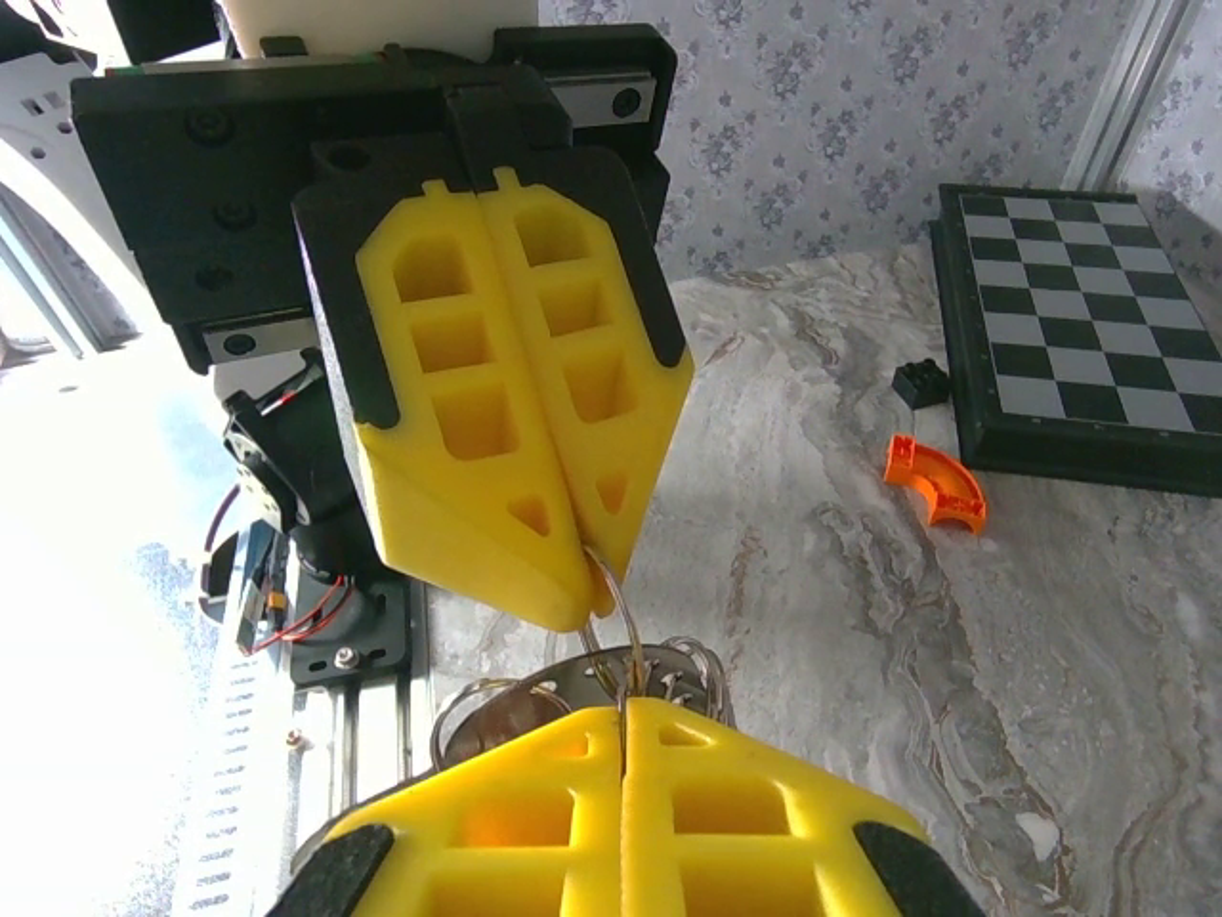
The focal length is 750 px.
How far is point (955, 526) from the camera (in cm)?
49.7
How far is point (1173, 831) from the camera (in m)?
0.361
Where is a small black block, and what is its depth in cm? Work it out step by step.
Location: (919, 383)
Edge pixels: (895, 390), (947, 377)
Size in pixels = √((947 − 895)² + (390 − 377)²) = 54 px
Actual size ≈ 4.0 cm
Depth = focal length × actual size ÷ size in pixels = 750 × 4.0 ÷ 54 = 55.6 cm
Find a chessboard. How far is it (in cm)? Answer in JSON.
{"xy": [1083, 358], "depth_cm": 54.9}
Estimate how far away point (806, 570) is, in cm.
47.8
